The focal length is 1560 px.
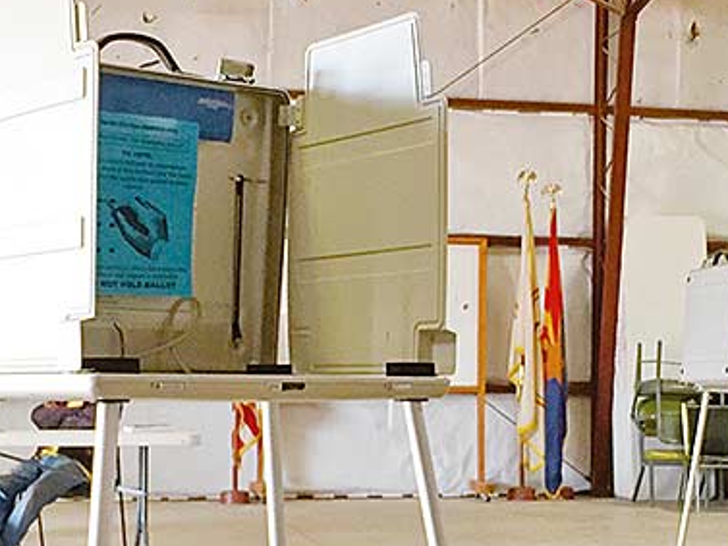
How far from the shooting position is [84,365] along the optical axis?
79.6 inches

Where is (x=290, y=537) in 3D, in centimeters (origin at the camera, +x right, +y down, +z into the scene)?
(-38, 138, 813)

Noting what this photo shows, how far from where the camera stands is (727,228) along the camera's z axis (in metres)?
11.4

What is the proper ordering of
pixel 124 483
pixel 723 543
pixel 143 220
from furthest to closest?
1. pixel 124 483
2. pixel 723 543
3. pixel 143 220

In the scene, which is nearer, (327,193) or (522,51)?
(327,193)

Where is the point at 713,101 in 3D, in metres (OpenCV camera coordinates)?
(2.58, -1.27, 11.44)

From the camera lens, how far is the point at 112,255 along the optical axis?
2102 mm

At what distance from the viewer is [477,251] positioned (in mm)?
10988

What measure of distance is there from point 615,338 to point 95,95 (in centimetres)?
921

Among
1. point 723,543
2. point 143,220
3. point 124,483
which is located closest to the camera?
point 143,220

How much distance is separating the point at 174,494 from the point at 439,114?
28.4 ft

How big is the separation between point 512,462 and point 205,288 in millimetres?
8949

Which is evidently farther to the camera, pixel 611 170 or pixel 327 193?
pixel 611 170

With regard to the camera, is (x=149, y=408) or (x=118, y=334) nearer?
(x=118, y=334)

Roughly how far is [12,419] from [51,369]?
28.6ft

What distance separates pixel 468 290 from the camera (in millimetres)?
10946

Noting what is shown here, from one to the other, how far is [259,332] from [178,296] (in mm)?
202

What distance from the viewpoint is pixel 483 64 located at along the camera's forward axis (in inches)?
442

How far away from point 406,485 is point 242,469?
45.4 inches

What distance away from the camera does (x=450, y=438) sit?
10975 millimetres

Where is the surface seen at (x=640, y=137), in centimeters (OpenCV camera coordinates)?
(201, -99, 1133)

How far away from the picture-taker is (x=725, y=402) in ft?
34.5

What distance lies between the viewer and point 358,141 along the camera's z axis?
2375mm
